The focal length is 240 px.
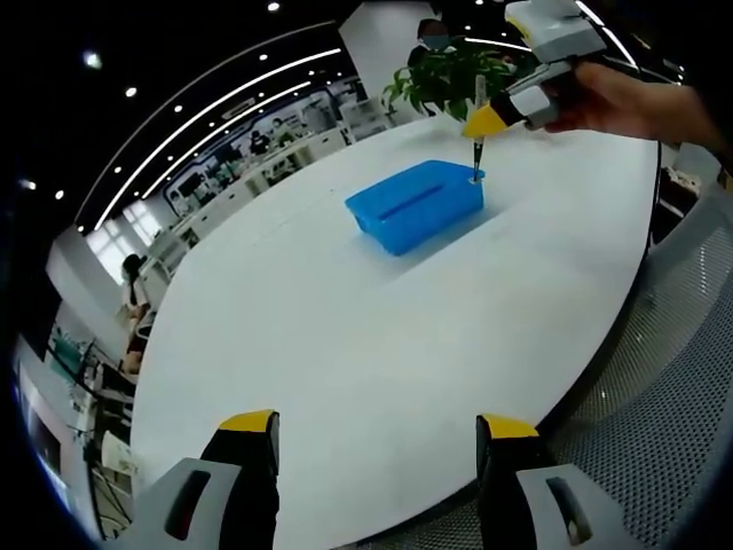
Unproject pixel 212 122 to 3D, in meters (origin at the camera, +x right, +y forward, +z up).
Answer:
(-3.648, 3.227, 3.824)

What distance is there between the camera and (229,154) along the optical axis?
3.791 metres

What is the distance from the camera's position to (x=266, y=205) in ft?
2.312

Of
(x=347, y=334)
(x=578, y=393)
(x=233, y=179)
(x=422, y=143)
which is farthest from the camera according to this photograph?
(x=233, y=179)

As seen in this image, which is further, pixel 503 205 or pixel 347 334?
pixel 503 205

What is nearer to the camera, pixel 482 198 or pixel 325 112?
pixel 482 198

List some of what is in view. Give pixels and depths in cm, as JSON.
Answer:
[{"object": "container", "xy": [418, 205], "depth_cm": 25.2}]

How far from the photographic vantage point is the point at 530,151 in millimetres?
398

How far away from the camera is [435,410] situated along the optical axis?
159 mm

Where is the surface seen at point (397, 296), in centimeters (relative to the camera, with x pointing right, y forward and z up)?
(1.8, 24.4, 0.2)

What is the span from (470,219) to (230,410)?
1.230ft

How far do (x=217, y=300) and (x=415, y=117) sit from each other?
2.916 metres

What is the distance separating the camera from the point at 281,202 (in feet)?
2.139

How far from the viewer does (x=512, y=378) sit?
152mm

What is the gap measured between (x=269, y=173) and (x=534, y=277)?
14.970 feet

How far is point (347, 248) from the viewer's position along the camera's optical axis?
337 millimetres

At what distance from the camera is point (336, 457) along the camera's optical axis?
0.155 meters

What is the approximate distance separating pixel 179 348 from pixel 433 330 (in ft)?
1.510
